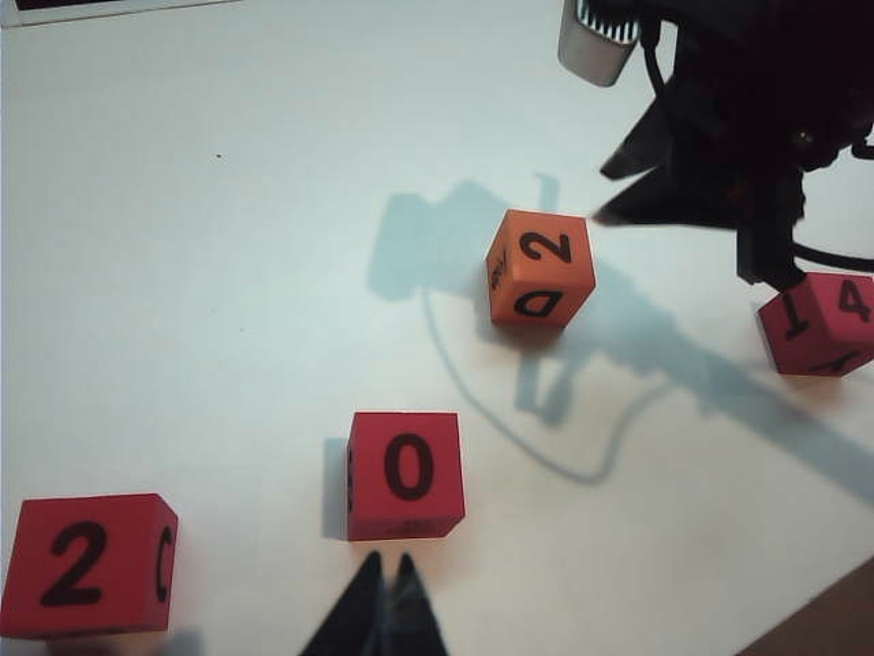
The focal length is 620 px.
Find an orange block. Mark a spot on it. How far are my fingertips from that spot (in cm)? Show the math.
Where the fingertips would meet: pixel (388, 578), depth ≈ 9.5 cm
Orange block: pixel (538, 260), depth ≈ 36.0 cm
Forward = object depth - fingertip depth = 36.0 - 9.5 = 26.5 cm
Right of the fingertips ≈ 6.1 cm
Down from the fingertips ≈ -7.8 cm
Straight-line distance = √(forward² + right² + down²) = √(26.5² + 6.1² + (-7.8)²) = 28.3 cm
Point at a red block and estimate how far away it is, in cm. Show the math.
Position in the image: (404, 492)
Opposite edges: (405, 413), (405, 537)
Span in the image = 537 - 413 = 124 px
Real span ≈ 6.1 cm
Distance from the camera = focal length · real span / span in the image = 620 · 6.1 / 124 = 30.5 cm
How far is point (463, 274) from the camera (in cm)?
40.7
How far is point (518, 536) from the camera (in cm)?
33.1
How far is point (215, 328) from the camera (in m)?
0.355
